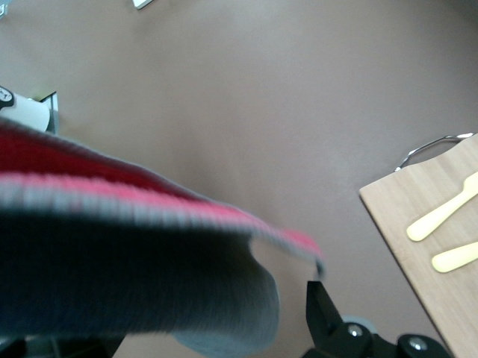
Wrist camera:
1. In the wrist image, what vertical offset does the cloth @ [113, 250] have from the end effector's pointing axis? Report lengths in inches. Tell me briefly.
1.2 in up relative to the gripper axis.
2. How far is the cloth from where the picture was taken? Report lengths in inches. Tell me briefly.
Somewhere near 5.2 in.
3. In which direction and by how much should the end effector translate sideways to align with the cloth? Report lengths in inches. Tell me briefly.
1.9 in to the left.
